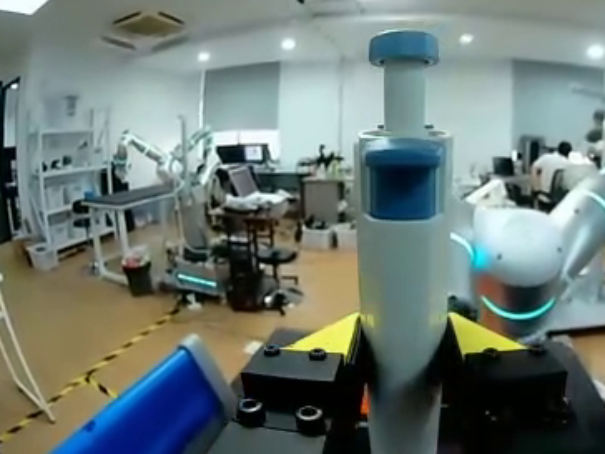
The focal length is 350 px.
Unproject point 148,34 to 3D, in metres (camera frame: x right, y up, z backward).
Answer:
(-2.072, 2.213, -3.620)

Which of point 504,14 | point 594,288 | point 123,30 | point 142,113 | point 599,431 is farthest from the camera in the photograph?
point 142,113

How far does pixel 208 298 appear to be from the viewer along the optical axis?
109.57 inches

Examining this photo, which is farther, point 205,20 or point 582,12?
point 205,20

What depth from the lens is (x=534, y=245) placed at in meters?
0.303

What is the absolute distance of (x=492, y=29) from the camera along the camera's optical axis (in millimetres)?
3042

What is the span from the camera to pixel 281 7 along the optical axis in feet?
10.536

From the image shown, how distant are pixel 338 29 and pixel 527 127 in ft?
10.474

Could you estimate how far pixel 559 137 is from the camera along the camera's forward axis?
4.199 meters

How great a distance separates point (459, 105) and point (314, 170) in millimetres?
2383

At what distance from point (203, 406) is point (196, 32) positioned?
4.570 metres

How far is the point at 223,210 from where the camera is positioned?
2358 mm

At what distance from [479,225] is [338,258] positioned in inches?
127.30

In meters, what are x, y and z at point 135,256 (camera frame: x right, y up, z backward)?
(-1.464, -0.286, -2.814)

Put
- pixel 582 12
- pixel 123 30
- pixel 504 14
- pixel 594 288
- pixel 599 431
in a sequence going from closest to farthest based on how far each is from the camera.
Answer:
pixel 599 431 → pixel 594 288 → pixel 582 12 → pixel 504 14 → pixel 123 30

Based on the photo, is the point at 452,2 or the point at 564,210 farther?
the point at 452,2

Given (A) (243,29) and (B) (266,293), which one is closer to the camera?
(B) (266,293)

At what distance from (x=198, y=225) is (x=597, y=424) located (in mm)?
2877

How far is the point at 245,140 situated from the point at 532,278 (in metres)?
5.885

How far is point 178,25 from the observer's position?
11.530ft

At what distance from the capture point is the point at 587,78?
12.453ft

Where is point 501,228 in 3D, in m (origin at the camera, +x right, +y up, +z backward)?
(0.207, -0.006, -0.331)

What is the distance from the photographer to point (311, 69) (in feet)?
17.186
